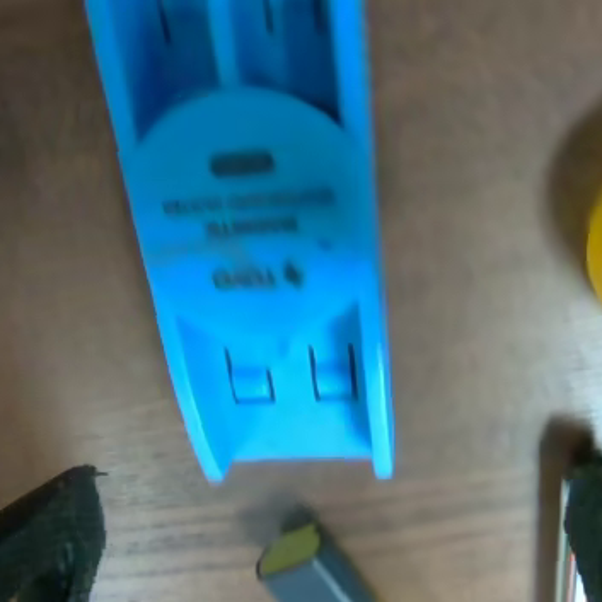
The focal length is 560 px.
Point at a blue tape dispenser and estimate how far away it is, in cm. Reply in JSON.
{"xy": [232, 63], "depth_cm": 10.8}
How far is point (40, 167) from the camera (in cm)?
14.4
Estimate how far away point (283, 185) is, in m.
0.113
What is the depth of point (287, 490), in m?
0.173
